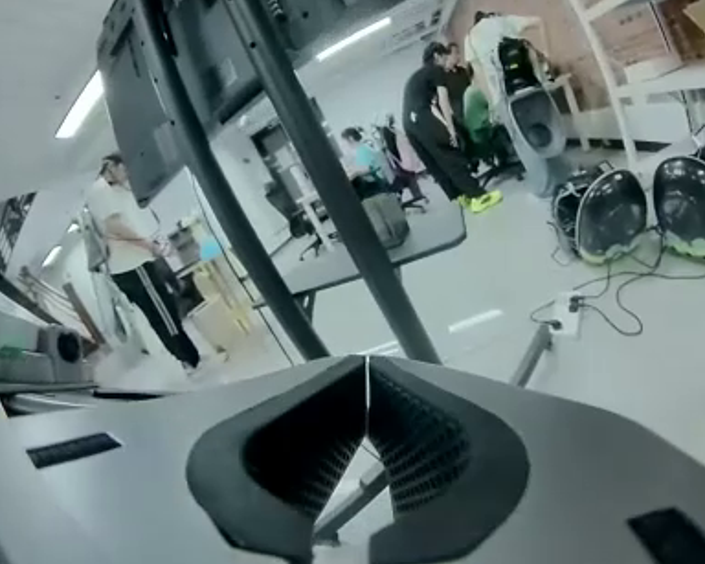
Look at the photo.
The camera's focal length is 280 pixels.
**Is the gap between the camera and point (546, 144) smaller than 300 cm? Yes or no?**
Yes

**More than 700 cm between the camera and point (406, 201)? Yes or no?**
No

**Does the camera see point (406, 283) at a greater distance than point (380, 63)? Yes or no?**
No

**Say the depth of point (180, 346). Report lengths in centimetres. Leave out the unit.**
193

